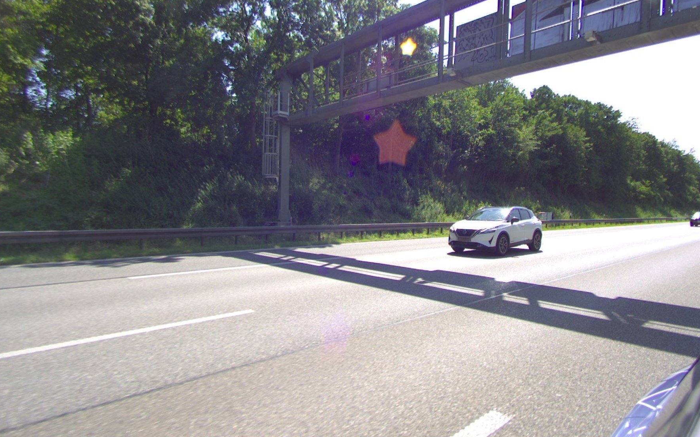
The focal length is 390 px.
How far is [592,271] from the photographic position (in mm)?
9704

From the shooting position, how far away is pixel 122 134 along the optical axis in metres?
19.4

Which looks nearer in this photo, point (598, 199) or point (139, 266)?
point (139, 266)

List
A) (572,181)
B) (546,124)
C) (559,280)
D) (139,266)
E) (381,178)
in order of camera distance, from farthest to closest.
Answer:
(572,181) > (546,124) > (381,178) > (139,266) > (559,280)

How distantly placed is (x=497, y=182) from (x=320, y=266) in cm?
3872

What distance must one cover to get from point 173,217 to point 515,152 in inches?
1529

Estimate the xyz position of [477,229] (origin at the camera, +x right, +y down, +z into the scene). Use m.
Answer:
(4.21, 0.35, 13.09)

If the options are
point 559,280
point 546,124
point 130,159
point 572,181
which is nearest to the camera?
point 559,280

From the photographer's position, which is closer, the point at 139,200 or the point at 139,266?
the point at 139,266

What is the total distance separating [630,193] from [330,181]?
227 feet

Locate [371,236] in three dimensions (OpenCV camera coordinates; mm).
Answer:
(1024, 835, 19479)

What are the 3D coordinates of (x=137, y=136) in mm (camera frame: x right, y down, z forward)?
(-11747, -4378, 21156)

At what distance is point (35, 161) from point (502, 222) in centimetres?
1847

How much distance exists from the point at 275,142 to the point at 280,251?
8.25m

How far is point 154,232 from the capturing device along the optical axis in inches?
490

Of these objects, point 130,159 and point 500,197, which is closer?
point 130,159

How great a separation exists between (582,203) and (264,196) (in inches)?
1947

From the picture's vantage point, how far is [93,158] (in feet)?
56.4

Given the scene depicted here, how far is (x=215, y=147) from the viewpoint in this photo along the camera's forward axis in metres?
22.1

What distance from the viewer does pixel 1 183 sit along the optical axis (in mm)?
14388

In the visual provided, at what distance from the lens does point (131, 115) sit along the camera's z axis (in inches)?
836

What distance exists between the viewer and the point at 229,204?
62.0ft

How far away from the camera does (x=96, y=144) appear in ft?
57.4
